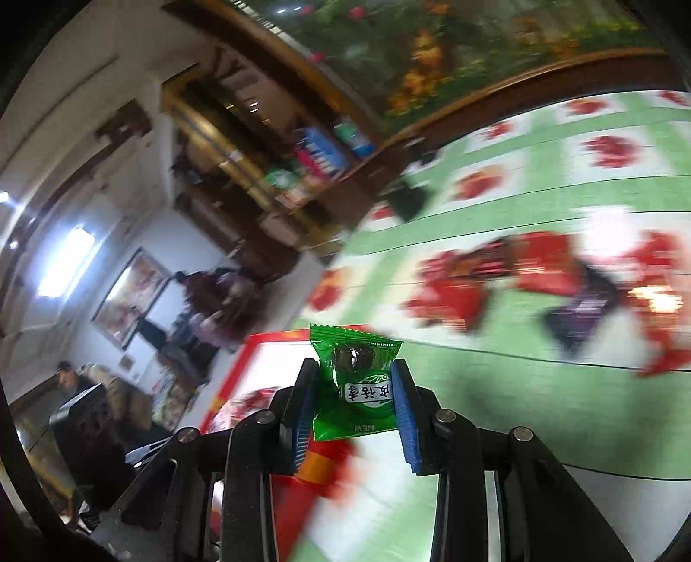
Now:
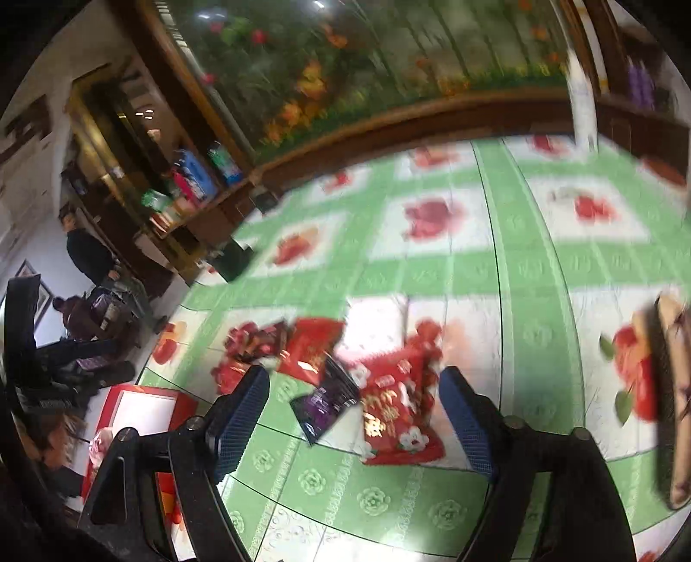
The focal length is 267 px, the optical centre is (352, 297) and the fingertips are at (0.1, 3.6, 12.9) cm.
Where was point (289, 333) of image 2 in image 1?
[520, 246]
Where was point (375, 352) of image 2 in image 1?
[628, 251]
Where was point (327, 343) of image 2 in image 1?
[569, 251]
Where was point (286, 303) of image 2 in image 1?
[489, 228]
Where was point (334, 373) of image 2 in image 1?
[593, 277]
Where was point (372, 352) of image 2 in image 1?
[625, 251]
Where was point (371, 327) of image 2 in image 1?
[612, 232]
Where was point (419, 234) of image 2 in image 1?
[609, 162]
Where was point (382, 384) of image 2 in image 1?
[661, 273]
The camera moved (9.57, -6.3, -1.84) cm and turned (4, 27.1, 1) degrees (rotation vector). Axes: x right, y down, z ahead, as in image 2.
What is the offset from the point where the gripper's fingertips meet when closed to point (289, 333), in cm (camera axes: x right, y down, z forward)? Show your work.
Match in image 1: (520, 246)
Lens distortion: too large to triangulate
Depth ≈ 25.6 cm
Right of the camera ≈ -6.2 cm
Down from the camera ≈ 3.5 cm
From the fingertips = (right, down, depth) - fingertips = (-6.2, 3.5, 25.6) - (0.1, 3.6, 12.9) = (-6.3, -0.1, 12.7) cm
Would the fingertips close on that exact spot? no
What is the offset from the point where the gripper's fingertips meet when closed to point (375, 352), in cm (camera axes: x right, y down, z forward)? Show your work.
Match in image 1: (628, 251)
Lens distortion: too large to triangulate
Depth ≈ 19.9 cm
Right of the camera = (x - centre x) * depth / focal length = (375 - 352) * 19.9 / 267 = 1.7 cm
Down from the camera = (y - centre y) * depth / focal length = (352 - 297) * 19.9 / 267 = 4.1 cm
From the fingertips = (right, down, depth) - fingertips = (1.7, 4.1, 19.9) - (0.1, 3.6, 12.9) = (1.6, 0.5, 7.0) cm
Would the fingertips close on that exact spot? no
